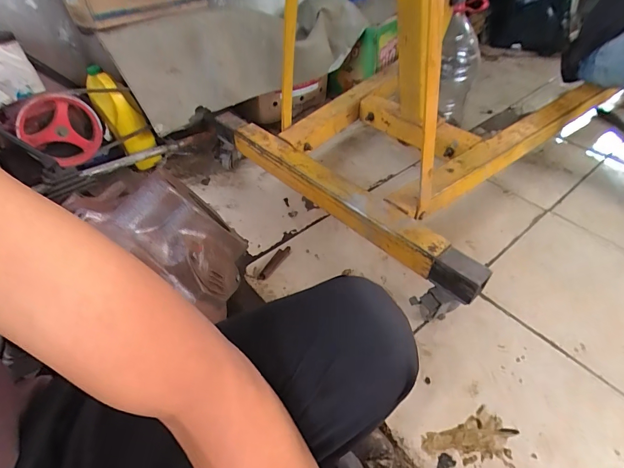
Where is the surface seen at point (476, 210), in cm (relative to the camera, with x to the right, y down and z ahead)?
(46.7, -6.6, 104.5)

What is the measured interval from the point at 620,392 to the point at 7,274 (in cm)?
96.5

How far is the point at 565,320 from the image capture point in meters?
0.82

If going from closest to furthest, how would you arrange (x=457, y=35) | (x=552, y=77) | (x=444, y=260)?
1. (x=444, y=260)
2. (x=457, y=35)
3. (x=552, y=77)

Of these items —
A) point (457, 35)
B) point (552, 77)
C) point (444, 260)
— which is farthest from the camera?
point (552, 77)

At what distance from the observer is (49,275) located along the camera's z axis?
0.603ft

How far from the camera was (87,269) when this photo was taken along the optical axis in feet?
0.65

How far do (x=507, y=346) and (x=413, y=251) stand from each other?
286 millimetres

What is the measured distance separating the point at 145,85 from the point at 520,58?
6.240 feet

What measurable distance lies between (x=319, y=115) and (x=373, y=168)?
258 millimetres

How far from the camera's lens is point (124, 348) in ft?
0.67

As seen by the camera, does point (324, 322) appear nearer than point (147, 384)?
No

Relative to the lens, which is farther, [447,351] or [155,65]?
[155,65]

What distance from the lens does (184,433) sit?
233mm

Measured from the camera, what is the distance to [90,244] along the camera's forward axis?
20.7cm

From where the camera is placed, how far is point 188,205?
0.59m

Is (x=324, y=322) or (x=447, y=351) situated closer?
(x=324, y=322)

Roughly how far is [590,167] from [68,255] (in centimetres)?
148.0

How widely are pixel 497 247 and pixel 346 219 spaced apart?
432mm

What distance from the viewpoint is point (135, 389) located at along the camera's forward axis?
213 mm

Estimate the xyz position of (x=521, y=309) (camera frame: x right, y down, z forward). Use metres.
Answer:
(0.482, 0.175, 0.846)

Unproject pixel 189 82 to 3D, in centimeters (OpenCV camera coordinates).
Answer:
(-36.4, -44.9, 109.0)

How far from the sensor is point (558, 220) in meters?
1.05
